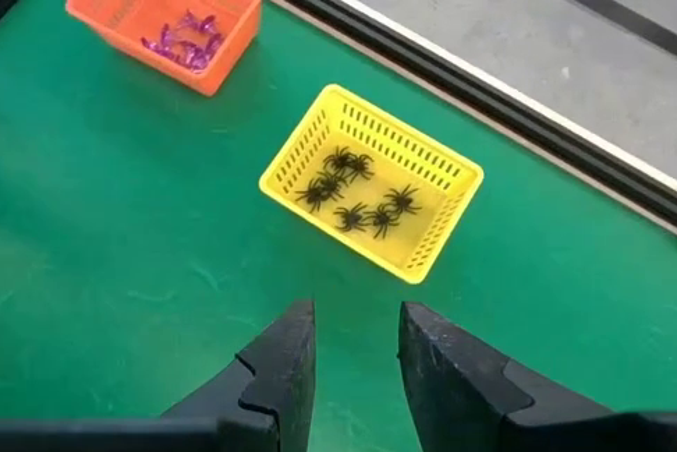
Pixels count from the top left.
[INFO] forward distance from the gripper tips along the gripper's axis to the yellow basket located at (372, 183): 0.322 meters
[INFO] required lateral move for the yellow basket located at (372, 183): Right
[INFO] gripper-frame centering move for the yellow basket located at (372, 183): Right: 0.032 meters and down: 0.036 meters
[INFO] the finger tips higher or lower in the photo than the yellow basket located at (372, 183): Lower
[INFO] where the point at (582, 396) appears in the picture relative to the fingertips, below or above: Below
